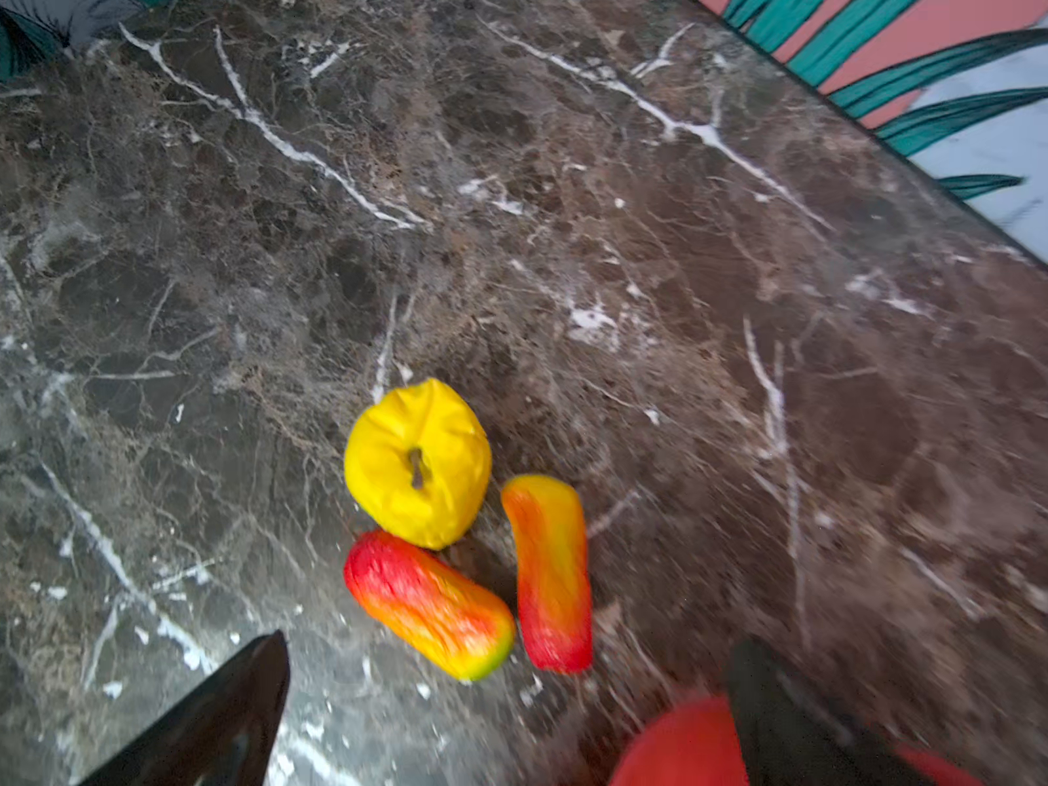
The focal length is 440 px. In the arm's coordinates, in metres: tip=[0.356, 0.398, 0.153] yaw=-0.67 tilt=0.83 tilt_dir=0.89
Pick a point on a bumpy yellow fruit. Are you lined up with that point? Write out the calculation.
Bumpy yellow fruit: pixel (419, 451)
Spot straight below the gripper: (498, 616)
Offset right in the picture ≈ -0.034 m
Offset up in the picture ≈ 0.060 m
Picture right, in the arm's axes = (cos(yaw), sin(yaw)) = (cos(-0.67), sin(-0.67)) = (0.784, -0.621)
Picture up, in the arm's axes = (-sin(yaw), cos(yaw)) = (0.621, 0.784)
Move = offset right × picture right + offset up × picture up = -0.034 × (0.784, -0.621) + 0.060 × (0.621, 0.784) = (0.011, 0.068) m
New position = tip + move = (0.356, 0.398) + (0.011, 0.068) = (0.367, 0.466) m
Length of the move = √(0.011² + 0.068²) = 0.069 m
Lined up (within 0.02 m)? 0.069 ≥ 0.02, so no
